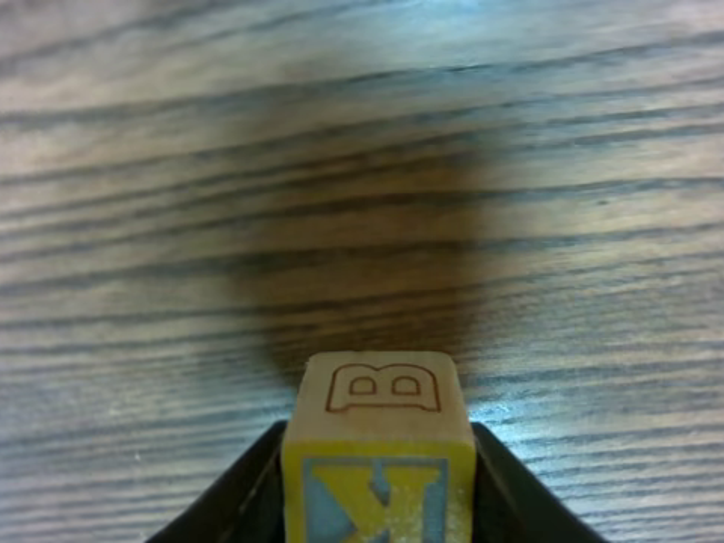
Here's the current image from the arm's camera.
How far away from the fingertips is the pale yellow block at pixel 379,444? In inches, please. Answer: 0.8 inches in a straight line.
